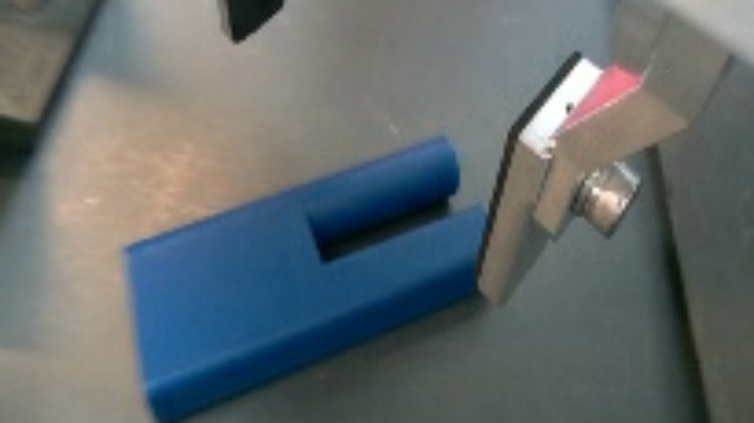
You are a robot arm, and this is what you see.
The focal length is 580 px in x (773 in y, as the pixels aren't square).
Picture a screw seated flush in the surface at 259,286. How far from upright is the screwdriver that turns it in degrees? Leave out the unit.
0
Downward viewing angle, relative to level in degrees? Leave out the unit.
50
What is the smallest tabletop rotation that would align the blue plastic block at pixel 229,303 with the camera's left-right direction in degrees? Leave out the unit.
23
